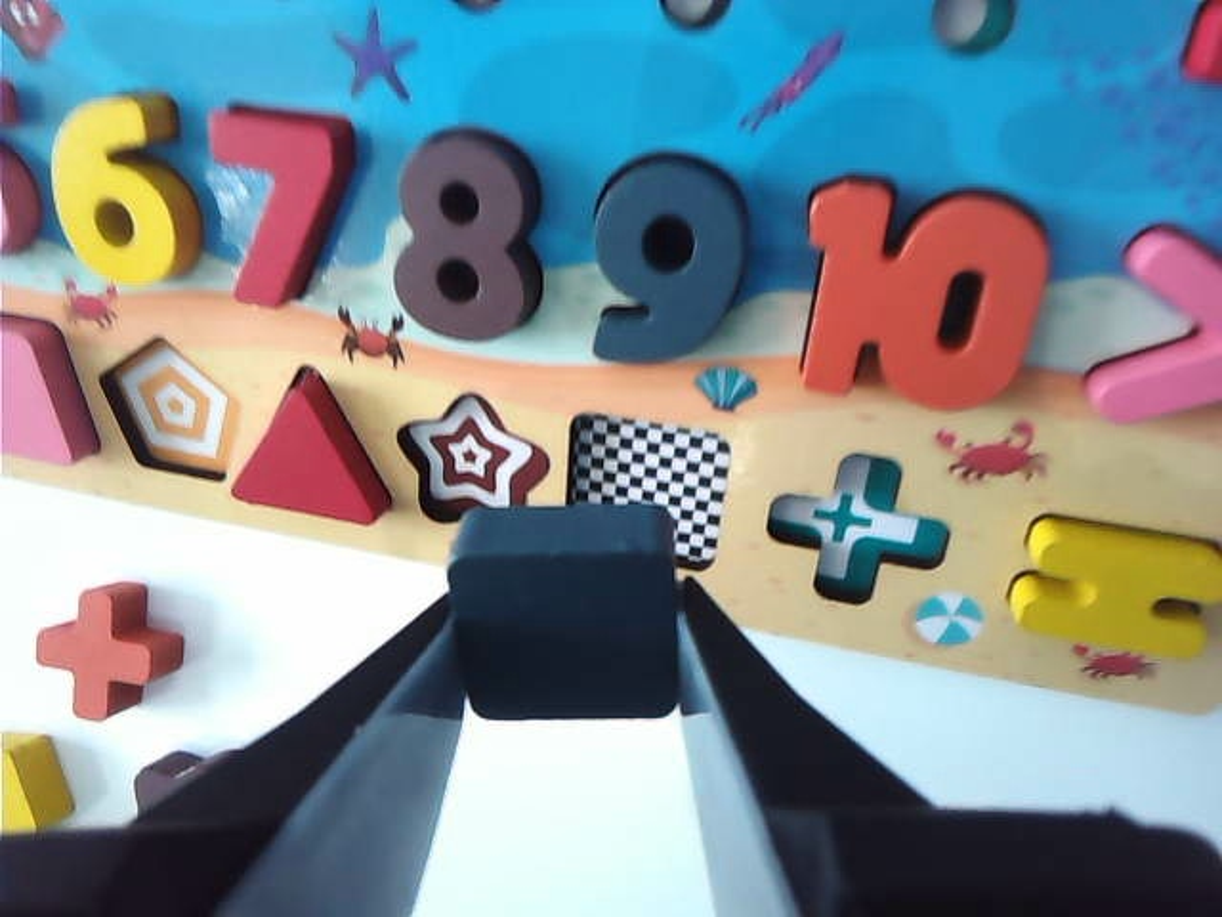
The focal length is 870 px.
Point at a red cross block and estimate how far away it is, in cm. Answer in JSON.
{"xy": [111, 654], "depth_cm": 24.2}
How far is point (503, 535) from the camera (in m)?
0.119
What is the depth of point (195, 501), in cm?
23.7
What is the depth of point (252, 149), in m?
0.185
